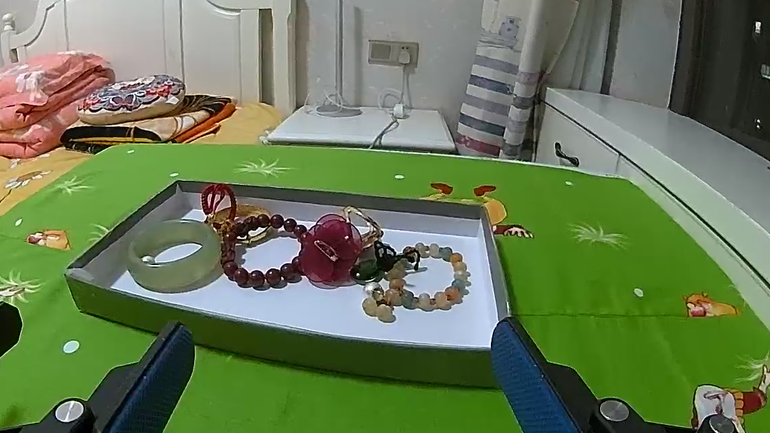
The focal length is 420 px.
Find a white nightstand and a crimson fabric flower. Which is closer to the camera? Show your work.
White nightstand: at (421, 131), depth ≈ 119.6 cm
Crimson fabric flower: at (332, 247), depth ≈ 29.0 cm
Depths: 29.0 < 119.6
Closer to the camera: crimson fabric flower
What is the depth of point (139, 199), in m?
0.417
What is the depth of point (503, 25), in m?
1.003
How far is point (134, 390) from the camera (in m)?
0.078
